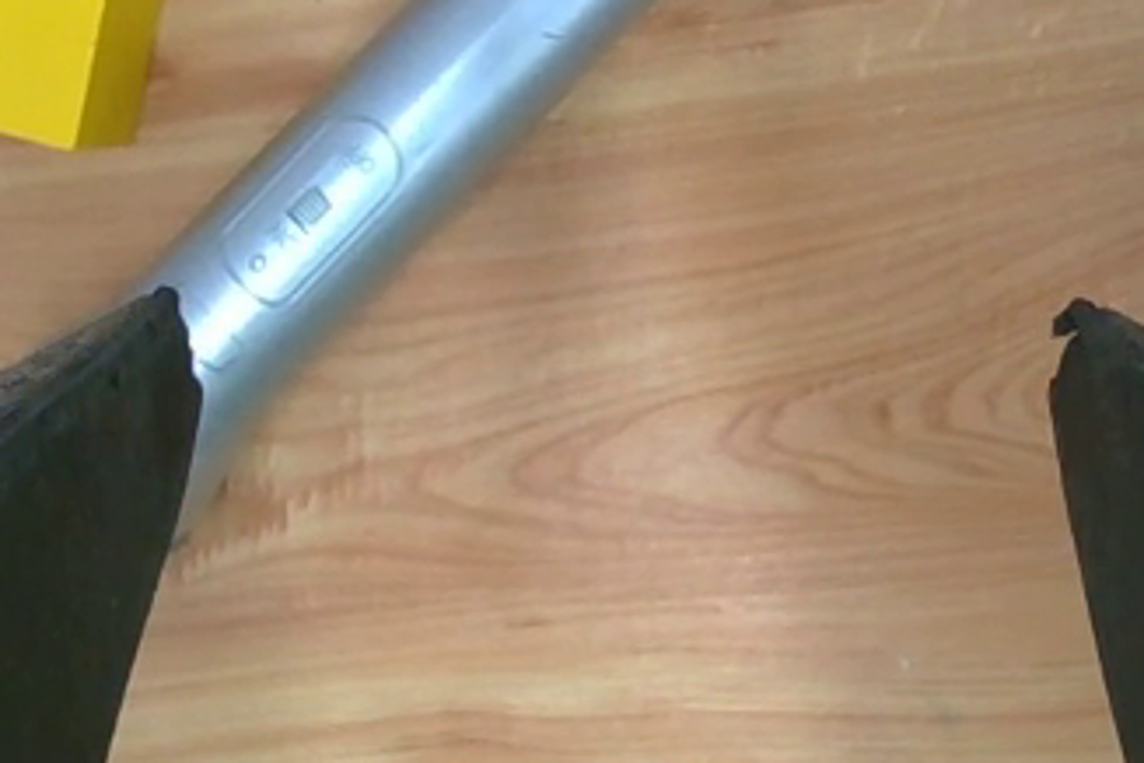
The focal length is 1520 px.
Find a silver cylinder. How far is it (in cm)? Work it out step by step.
Position in the image: (306, 232)
Opposite edges: (407, 10), (534, 125)
Apparent span = √((534 - 407)² + (125 - 10)²) = 171 px
True span ≈ 3.0 cm
Depth = focal length × true span / apparent span = 1520 × 3.0 / 171 = 26.7 cm
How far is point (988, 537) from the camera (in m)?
0.29
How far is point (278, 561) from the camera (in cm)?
30.9
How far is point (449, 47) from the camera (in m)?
0.27
